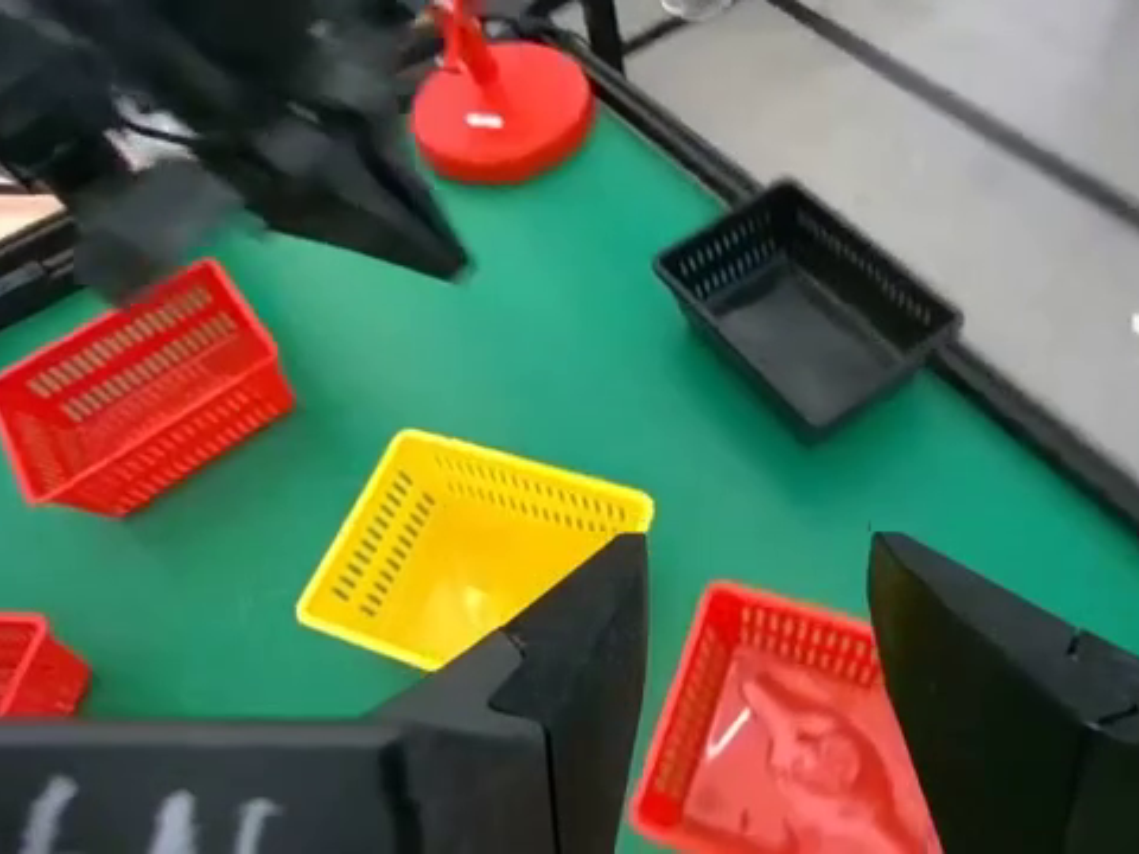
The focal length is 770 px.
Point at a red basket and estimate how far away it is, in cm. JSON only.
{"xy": [136, 399], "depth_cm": 50.2}
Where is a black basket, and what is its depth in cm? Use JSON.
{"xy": [800, 297], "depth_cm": 49.5}
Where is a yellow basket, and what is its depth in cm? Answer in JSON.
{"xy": [478, 523], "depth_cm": 44.0}
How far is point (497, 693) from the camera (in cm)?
6.1
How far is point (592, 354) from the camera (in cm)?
49.2
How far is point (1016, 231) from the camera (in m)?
1.53
